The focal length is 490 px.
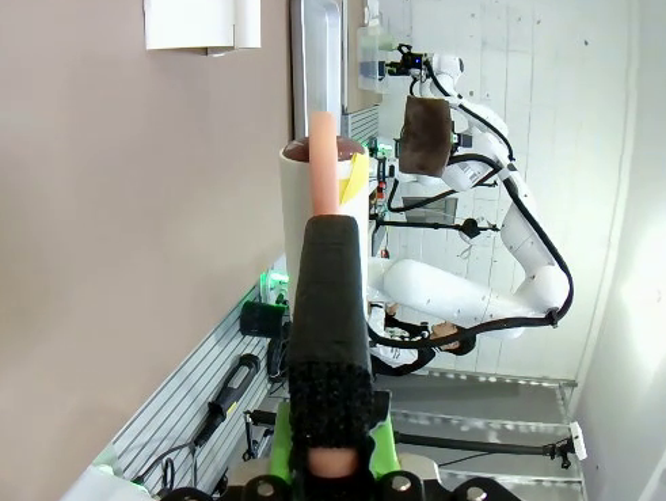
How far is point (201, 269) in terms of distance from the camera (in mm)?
562

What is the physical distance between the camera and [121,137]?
0.392 meters

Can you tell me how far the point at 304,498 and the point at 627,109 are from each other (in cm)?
402.2

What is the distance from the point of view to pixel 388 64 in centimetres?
224.7

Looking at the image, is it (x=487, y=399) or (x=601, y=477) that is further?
(x=487, y=399)

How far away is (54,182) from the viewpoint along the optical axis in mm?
317

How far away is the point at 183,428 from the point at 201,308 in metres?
0.361

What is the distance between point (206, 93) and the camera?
0.535 meters

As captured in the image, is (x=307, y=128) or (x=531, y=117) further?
(x=531, y=117)

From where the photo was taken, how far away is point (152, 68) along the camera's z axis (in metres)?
0.422

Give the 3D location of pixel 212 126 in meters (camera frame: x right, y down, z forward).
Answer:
(-0.140, -0.146, 0.555)

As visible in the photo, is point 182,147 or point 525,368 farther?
point 525,368

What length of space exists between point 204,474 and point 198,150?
0.667 m

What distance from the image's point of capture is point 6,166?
26.8 cm

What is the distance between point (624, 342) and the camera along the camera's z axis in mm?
3101

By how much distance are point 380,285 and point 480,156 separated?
388 millimetres

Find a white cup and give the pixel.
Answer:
(297, 217)

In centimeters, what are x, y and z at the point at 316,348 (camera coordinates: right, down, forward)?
(-0.4, 2.2, 11.1)
